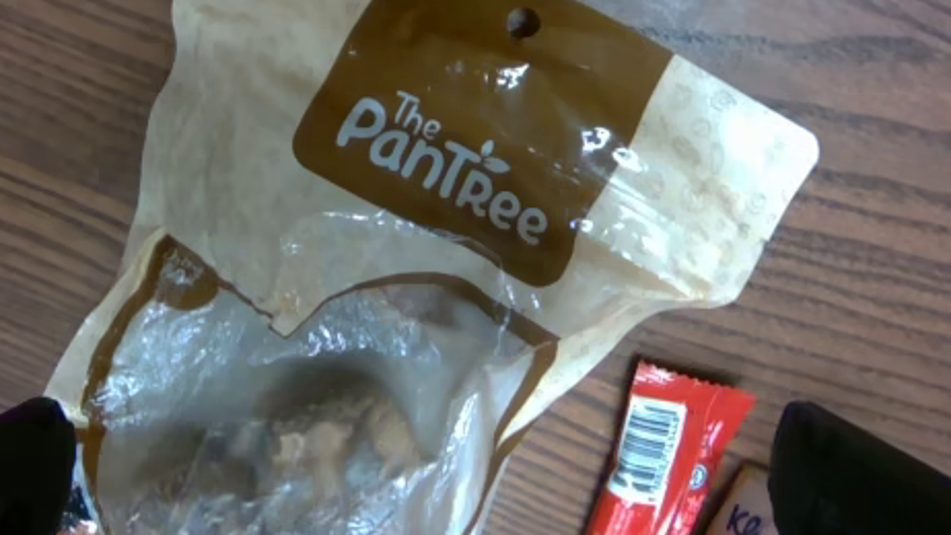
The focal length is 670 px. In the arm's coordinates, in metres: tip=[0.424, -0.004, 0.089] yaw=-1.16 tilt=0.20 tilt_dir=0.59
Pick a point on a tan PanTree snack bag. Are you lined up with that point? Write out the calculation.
Tan PanTree snack bag: pixel (455, 180)
Where the gripper would land: (419, 270)
Gap right in the picture ≈ 0.008 m
Gap up in the picture ≈ 0.021 m
Picture right, in the arm's axes = (cos(yaw), sin(yaw)) = (cos(-1.16), sin(-1.16)) = (0.399, -0.917)
Picture up, in the arm's axes = (-sin(yaw), cos(yaw)) = (0.917, 0.399)
Move = gap right × picture right + gap up × picture up = 0.008 × (0.399, -0.917) + 0.021 × (0.917, 0.399) = (0.022, 0.001) m
New position = tip + move = (0.424, -0.004) + (0.022, 0.001) = (0.446, -0.003) m
Distance to move = √(0.022² + 0.001²) = 0.022 m
Lined up (within 0.02 m)? 0.022 ≥ 0.02, so no
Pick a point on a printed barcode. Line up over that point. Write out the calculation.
Printed barcode: pixel (651, 429)
Where the gripper would land: (419, 270)
Gap right in the picture ≈ 0.066 m
Gap up in the picture ≈ -0.055 m
Picture right, in the arm's axes = (cos(yaw), sin(yaw)) = (cos(-1.16), sin(-1.16)) = (0.399, -0.917)
Picture up, in the arm's axes = (-sin(yaw), cos(yaw)) = (0.917, 0.399)
Move = gap right × picture right + gap up × picture up = 0.066 × (0.399, -0.917) + (-0.055) × (0.917, 0.399) = (-0.024, -0.082) m
New position = tip + move = (0.424, -0.004) + (-0.024, -0.082) = (0.400, -0.086) m
Distance to move = √((-0.024)² + (-0.082)²) = 0.085 m
Lined up already (within 0.02 m)? 0.085 ≥ 0.02, so no
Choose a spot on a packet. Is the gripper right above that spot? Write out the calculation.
Packet: pixel (688, 412)
Where the gripper would land: (419, 270)
Gap right in the picture ≈ 0.076 m
Gap up in the picture ≈ -0.049 m
Picture right, in the arm's axes = (cos(yaw), sin(yaw)) = (cos(-1.16), sin(-1.16)) = (0.399, -0.917)
Picture up, in the arm's axes = (-sin(yaw), cos(yaw)) = (0.917, 0.399)
Move = gap right × picture right + gap up × picture up = 0.076 × (0.399, -0.917) + (-0.049) × (0.917, 0.399) = (-0.015, -0.089) m
New position = tip + move = (0.424, -0.004) + (-0.015, -0.089) = (0.409, -0.093) m
Distance to move = √((-0.015)² + (-0.089)²) = 0.090 m
Lined up (within 0.02 m)? 0.090 ≥ 0.02, so no
